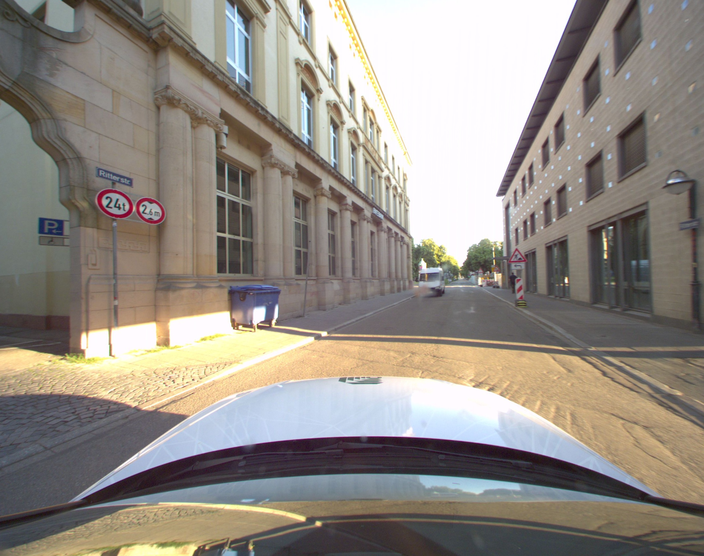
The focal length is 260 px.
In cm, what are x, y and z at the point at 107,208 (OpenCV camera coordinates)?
(-495, -133, 524)

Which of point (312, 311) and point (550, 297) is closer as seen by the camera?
point (312, 311)

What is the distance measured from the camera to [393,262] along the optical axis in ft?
85.8

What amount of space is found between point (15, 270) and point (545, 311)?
1948cm

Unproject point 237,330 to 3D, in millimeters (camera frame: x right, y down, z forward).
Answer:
(-3599, 1605, 7931)

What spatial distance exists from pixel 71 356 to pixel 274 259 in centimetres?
563

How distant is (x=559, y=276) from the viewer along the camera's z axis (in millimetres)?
14530

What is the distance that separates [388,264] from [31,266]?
73.1 feet

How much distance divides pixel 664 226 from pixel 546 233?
10451 mm

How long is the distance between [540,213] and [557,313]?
10862 mm

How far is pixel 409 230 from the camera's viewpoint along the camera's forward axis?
118ft

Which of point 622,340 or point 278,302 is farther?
point 278,302

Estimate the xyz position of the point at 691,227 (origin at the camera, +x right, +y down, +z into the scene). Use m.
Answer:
(7.53, -1.10, 5.92)

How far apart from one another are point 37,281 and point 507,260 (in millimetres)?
18274

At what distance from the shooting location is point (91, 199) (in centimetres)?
520

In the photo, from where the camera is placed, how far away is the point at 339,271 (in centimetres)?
1575

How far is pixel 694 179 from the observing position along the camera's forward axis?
6007 millimetres

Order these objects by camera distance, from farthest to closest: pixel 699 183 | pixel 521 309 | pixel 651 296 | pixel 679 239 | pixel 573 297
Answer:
pixel 573 297, pixel 521 309, pixel 651 296, pixel 679 239, pixel 699 183

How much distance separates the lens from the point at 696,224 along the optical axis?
5.90 metres

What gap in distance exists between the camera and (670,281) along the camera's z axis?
679 cm

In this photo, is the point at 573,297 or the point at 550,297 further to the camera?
the point at 550,297

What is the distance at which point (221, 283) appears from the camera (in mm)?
7541

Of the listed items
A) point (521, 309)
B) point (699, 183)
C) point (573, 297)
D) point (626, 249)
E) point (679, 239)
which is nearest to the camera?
point (699, 183)
